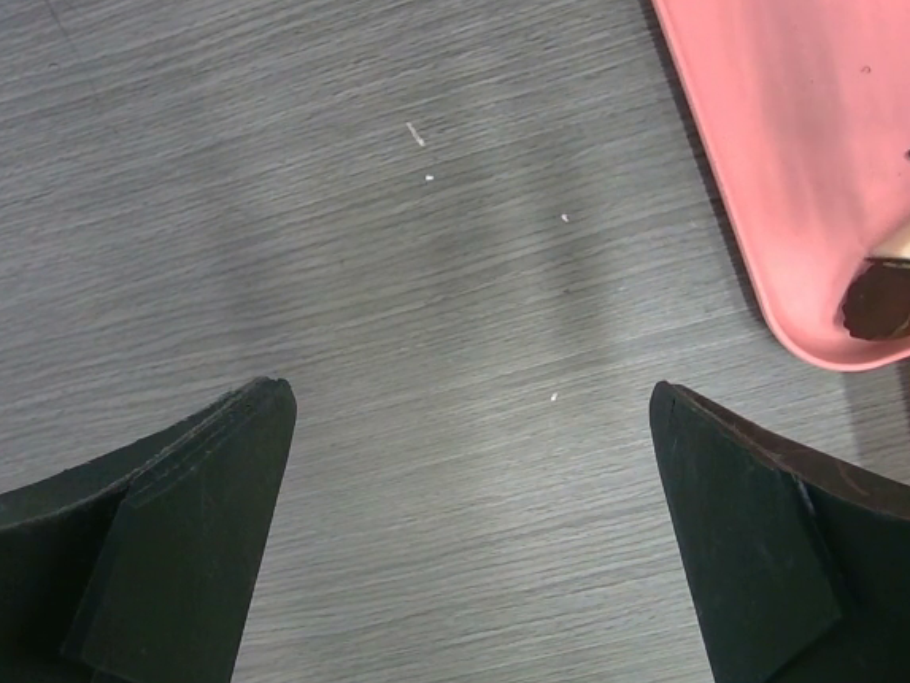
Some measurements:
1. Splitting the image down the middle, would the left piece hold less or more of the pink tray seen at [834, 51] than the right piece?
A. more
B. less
B
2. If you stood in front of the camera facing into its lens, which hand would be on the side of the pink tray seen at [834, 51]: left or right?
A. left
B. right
A
